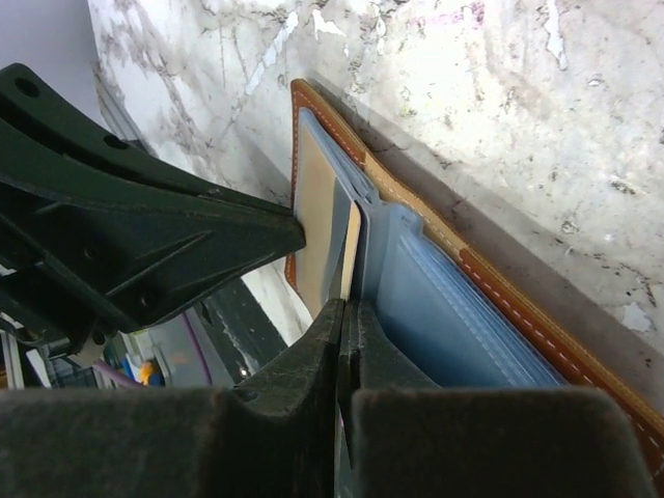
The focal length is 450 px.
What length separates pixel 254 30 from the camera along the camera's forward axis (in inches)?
7.79

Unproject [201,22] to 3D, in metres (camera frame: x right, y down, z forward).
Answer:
(-0.070, -0.123, 0.249)

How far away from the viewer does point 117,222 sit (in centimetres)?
17.3

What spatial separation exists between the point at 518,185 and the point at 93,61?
0.644m

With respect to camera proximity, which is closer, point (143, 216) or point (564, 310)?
point (564, 310)

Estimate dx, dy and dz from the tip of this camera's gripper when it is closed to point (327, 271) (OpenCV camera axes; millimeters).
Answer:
(-7, -11, 20)

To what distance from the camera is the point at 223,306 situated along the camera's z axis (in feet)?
1.186

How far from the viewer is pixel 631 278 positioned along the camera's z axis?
86mm

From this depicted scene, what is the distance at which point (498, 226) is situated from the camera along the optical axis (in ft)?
0.366

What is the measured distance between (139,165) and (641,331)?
17.1 cm

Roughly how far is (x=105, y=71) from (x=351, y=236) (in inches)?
20.92

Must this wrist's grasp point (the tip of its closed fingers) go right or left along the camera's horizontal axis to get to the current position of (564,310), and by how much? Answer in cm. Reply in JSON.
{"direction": "right", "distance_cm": 4.9}

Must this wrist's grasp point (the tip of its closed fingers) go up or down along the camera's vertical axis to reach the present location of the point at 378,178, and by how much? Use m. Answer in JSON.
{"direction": "up", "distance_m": 0.040}

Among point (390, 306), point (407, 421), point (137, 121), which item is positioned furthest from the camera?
point (137, 121)

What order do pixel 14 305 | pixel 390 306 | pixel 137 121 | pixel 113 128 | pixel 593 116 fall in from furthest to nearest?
pixel 113 128
pixel 137 121
pixel 14 305
pixel 390 306
pixel 593 116

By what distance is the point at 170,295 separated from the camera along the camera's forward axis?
0.640 ft

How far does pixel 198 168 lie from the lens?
1.066 feet

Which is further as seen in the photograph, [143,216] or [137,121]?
[137,121]

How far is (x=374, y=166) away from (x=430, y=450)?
11.2 cm

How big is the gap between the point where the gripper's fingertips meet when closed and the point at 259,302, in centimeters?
14.7

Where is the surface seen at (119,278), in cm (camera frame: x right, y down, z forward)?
(-8.3, 1.2, 18.3)

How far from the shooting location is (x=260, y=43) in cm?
19.6

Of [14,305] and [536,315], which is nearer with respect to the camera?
[536,315]

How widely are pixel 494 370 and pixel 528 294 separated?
0.025 meters

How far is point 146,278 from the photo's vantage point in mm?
190

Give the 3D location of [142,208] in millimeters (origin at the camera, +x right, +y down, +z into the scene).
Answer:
(-66, -14, 164)
